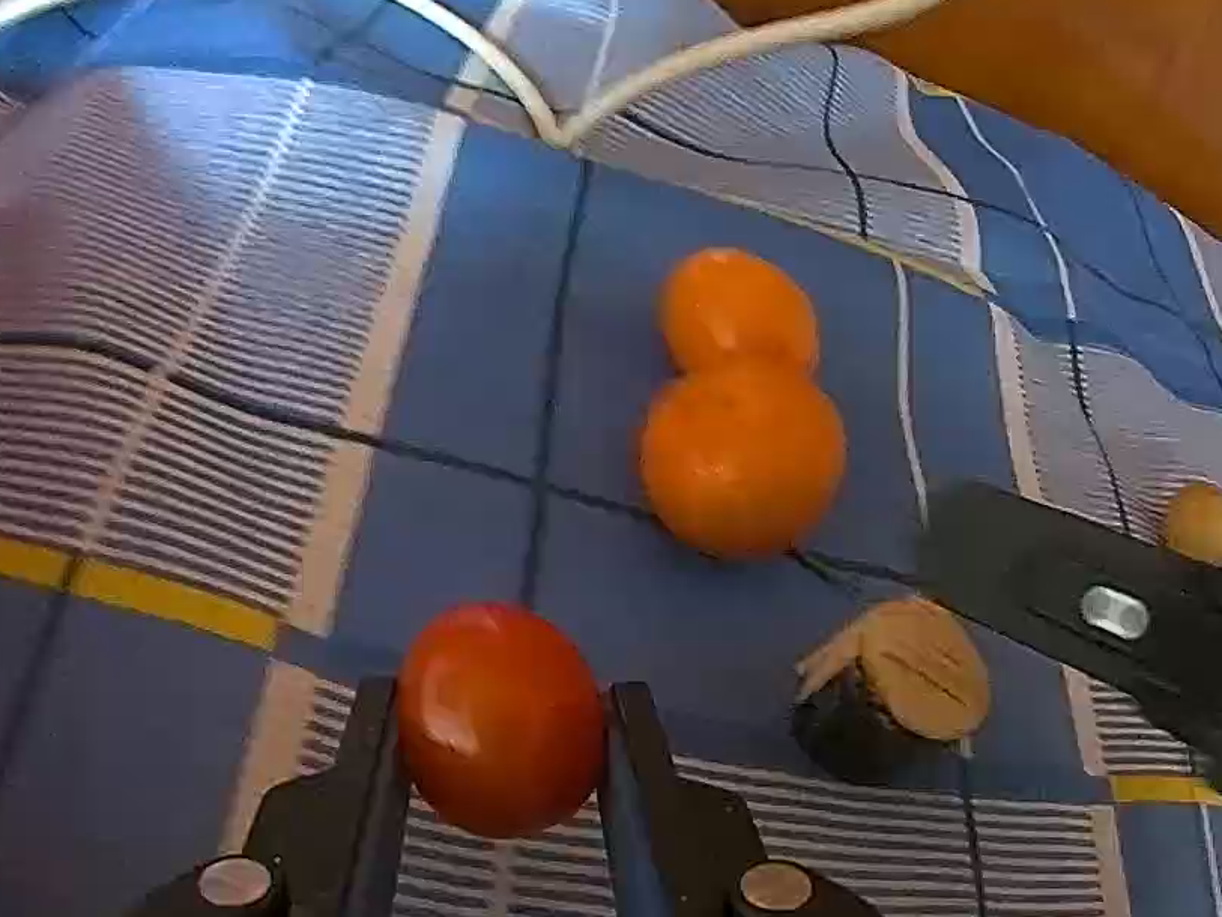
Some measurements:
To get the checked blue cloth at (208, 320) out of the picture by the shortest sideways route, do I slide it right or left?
Left.

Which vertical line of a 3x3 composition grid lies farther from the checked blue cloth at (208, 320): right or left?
Right.

